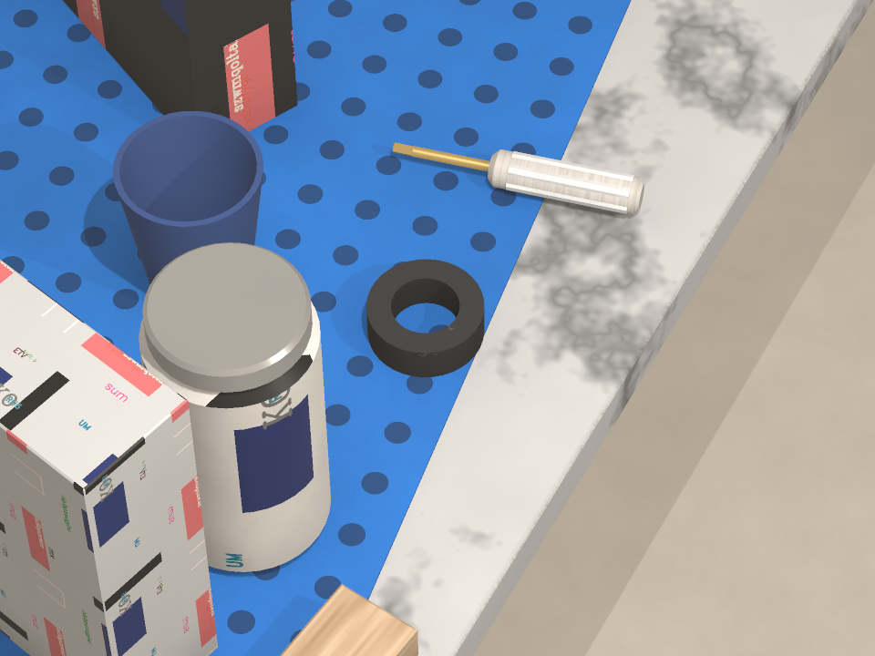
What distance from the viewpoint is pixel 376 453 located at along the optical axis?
4.864ft

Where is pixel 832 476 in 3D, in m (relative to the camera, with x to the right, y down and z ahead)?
(0.274, 0.103, 2.249)

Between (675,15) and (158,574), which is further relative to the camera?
(675,15)

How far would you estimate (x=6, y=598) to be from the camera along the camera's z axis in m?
1.392

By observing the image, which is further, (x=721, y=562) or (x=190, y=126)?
(x=721, y=562)

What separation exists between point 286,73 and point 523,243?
145mm

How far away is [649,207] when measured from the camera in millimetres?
1569

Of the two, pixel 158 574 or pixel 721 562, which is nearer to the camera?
pixel 158 574

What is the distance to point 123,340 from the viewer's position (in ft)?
4.995

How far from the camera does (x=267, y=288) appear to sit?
1350 mm

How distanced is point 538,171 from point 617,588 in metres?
0.690

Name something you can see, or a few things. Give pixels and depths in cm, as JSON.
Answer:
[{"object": "screwdriver", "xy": [548, 178], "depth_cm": 155.6}, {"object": "jar", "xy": [245, 397], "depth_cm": 133.8}]

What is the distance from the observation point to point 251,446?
136.2 centimetres

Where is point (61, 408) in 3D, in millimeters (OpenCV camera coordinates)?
(-147, 32, 1269)

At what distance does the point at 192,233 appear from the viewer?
4.806ft

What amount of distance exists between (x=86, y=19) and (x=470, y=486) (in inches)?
13.35

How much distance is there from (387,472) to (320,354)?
126 mm

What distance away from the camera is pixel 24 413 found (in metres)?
1.268
